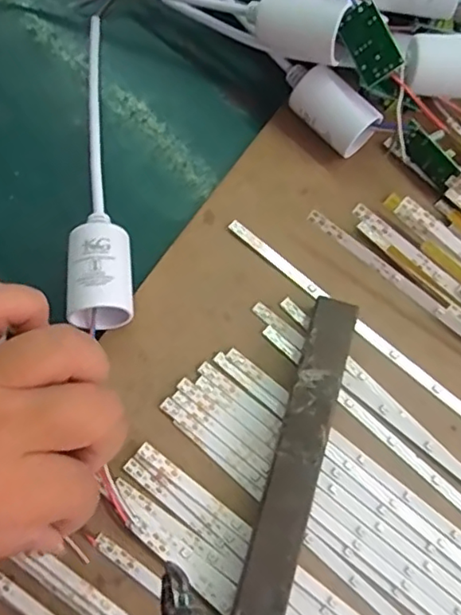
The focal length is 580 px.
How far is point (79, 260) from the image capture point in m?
0.259

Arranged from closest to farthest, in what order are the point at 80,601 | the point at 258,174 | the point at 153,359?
the point at 80,601 → the point at 153,359 → the point at 258,174

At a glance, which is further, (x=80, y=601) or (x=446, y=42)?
(x=446, y=42)

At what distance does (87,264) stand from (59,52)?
0.481 ft

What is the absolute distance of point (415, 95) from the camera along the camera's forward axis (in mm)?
291

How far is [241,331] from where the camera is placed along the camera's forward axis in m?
0.277

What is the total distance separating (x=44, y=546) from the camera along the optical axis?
23.9 cm

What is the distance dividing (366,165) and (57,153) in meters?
0.164

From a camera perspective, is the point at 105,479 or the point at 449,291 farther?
the point at 449,291

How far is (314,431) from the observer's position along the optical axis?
0.248m

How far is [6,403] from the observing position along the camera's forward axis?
201 millimetres

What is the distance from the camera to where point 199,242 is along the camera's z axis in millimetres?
290

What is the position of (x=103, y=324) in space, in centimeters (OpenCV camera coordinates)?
(-6.0, 0.8, 27.2)

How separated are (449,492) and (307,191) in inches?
6.32

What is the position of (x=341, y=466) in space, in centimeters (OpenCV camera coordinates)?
(5.0, 7.1, 26.0)

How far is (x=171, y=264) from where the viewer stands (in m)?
0.285

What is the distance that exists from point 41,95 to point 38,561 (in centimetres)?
23.4

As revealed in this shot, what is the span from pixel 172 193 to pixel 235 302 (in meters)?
0.070

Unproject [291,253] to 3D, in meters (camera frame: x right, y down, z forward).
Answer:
(0.031, -0.027, 0.293)

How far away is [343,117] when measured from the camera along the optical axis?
0.289m

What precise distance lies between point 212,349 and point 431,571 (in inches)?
5.31

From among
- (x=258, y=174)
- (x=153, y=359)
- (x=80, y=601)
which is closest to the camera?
(x=80, y=601)

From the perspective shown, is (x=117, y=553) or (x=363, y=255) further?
(x=363, y=255)
